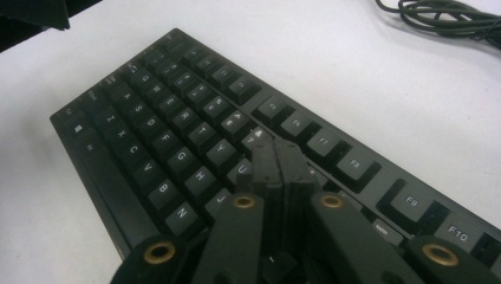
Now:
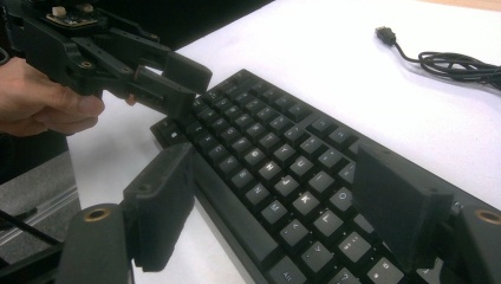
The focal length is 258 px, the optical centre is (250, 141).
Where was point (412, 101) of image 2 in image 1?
[390, 66]
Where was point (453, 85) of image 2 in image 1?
[440, 43]
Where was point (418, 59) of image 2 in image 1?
[398, 8]
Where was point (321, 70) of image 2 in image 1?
[278, 26]
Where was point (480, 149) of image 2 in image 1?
[473, 132]
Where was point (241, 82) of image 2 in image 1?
[171, 47]
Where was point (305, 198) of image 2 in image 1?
hidden
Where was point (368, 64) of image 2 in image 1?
[335, 16]
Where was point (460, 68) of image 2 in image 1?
[449, 19]
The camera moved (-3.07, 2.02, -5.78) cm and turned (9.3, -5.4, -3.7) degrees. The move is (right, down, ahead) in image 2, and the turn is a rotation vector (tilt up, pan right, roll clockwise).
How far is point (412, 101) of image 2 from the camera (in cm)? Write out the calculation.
Same point in image 1: (390, 66)
Lens distortion: small
Without the rotation = (390, 66) rotated by (-9.3, 5.4, 3.7) degrees = (422, 117)
Parallax in y = 117 − 101 = 16 px
Pixels from centre = 117 − 141 = -24 px
Depth = (focal length × move down − pixels from centre × move ahead) ÷ parallax = (258 × 2.02 − (-24) × (-5.78)) ÷ 16 = (521.16 − 138.72) ÷ 16 = 382.44 ÷ 16 = 23.9 cm
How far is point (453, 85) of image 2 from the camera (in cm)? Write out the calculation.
Same point in image 1: (440, 43)
Lens distortion: small
Without the rotation = (440, 43) rotated by (-9.3, 5.4, 3.7) degrees = (475, 96)
Parallax in x = 475 − 453 = 22 px
Pixels from centre = 475 − 250 = 225 px
Depth = (focal length × move right − pixels from centre × move ahead) ÷ parallax = (258 × (-3.07) − 225 × (-5.78)) ÷ 22 = (-792.06 − (-1300.5)) ÷ 22 = 508.44 ÷ 22 = 23.1 cm
